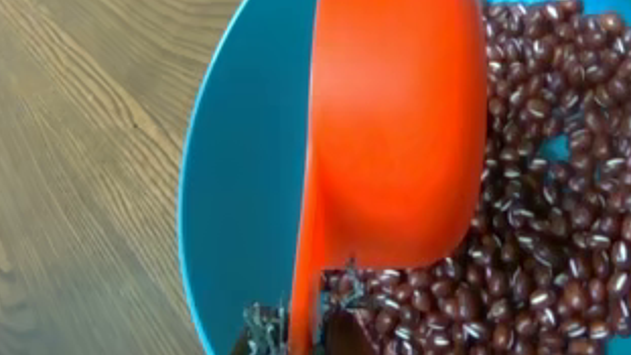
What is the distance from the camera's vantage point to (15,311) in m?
0.484

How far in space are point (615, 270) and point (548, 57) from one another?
0.067m

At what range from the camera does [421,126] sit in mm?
108

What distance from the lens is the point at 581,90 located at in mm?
194

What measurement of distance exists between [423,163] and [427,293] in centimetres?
10.2

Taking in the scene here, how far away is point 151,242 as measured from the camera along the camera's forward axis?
39.9 centimetres

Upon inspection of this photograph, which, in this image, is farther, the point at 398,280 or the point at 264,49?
the point at 264,49

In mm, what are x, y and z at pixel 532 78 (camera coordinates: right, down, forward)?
(68, -31, 204)

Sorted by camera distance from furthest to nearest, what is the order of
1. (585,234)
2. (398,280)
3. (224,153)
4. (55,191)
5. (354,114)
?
(55,191) > (224,153) > (398,280) > (585,234) > (354,114)

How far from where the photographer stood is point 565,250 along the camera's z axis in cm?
18.5

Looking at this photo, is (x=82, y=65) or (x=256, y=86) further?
(x=82, y=65)

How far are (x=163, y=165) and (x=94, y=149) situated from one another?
0.298 ft

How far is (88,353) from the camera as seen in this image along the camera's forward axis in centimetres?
41.0

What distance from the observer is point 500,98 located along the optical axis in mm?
208

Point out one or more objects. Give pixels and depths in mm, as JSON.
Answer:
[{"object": "small orange plastic scoop", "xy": [384, 124], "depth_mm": 107}]

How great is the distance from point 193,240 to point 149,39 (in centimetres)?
29.5

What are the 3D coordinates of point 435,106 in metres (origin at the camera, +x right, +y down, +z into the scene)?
(0.020, -0.012, 0.109)

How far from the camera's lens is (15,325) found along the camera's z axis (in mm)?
477
